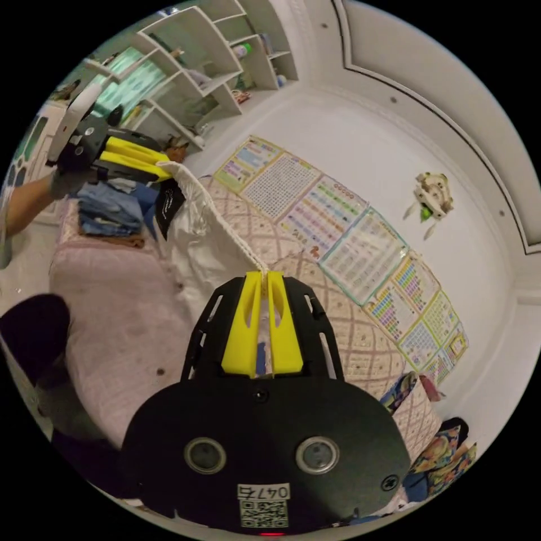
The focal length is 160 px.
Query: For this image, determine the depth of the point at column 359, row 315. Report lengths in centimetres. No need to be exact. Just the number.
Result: 77
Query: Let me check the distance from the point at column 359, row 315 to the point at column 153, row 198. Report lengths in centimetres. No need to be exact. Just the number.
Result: 169
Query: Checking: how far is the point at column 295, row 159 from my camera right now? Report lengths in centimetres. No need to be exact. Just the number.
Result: 123
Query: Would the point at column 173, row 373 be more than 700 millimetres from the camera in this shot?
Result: no
